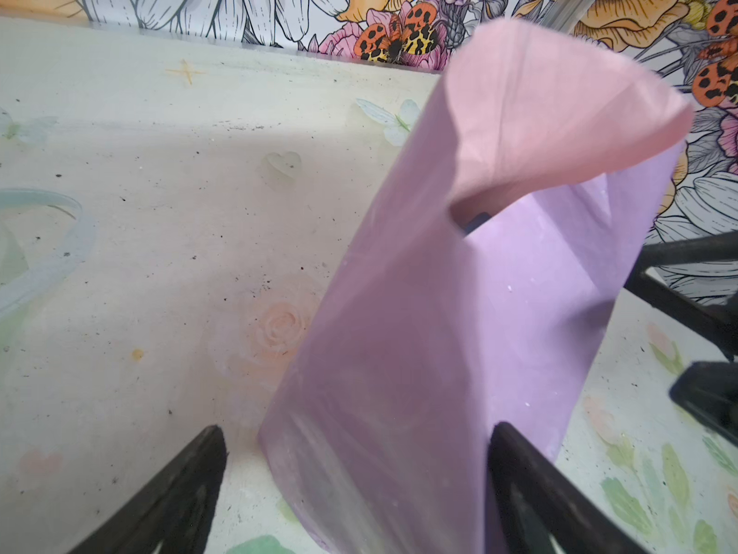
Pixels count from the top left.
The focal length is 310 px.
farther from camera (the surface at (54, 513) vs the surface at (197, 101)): surface at (197, 101)
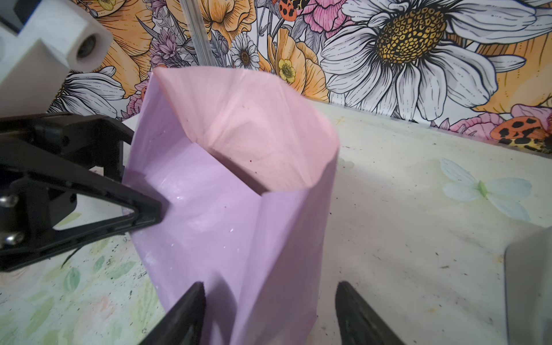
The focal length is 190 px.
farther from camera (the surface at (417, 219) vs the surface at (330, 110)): surface at (330, 110)
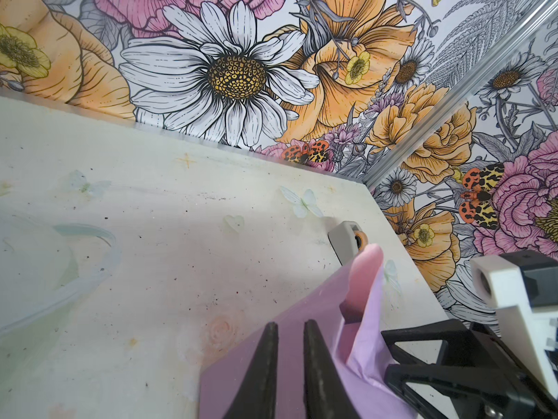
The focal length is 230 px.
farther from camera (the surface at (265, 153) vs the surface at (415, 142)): surface at (415, 142)
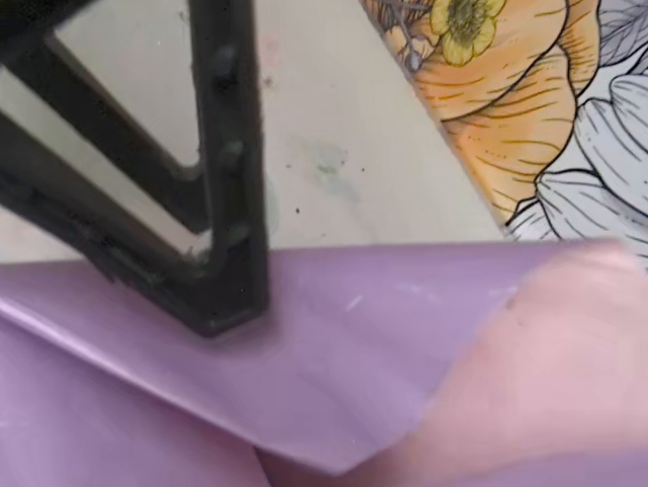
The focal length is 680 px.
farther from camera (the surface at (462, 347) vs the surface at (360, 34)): surface at (360, 34)
